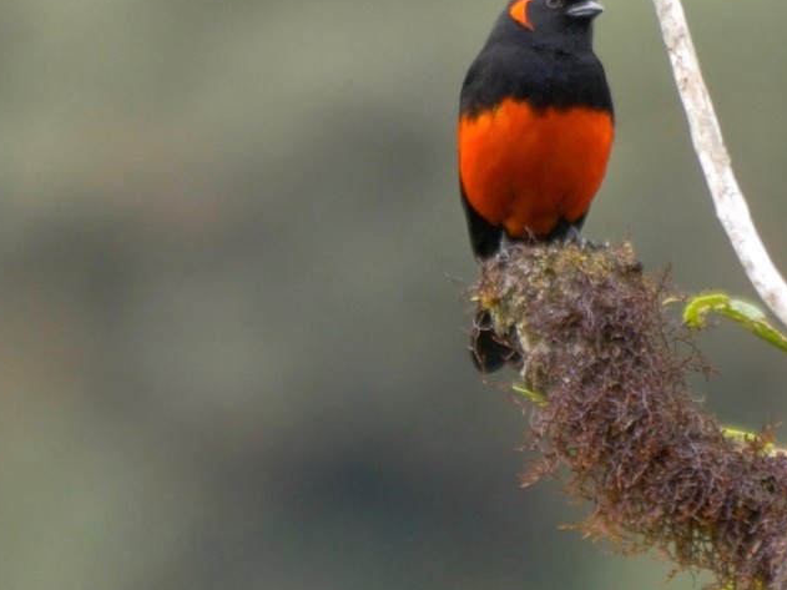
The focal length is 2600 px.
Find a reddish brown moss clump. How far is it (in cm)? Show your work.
Pixel: (636, 418)
Opposite edges: (513, 251), (762, 589)
Span in the image = sqrt((762 - 513)**2 + (589 - 251)**2) = 420 px
Physical span ~ 19.4 cm
Distance = focal length * physical span / span in the image = 2600 * 19.4 / 420 = 120.1 cm
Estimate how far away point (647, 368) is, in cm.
124.7
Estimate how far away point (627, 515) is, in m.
1.171
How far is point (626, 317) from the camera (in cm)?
128.1
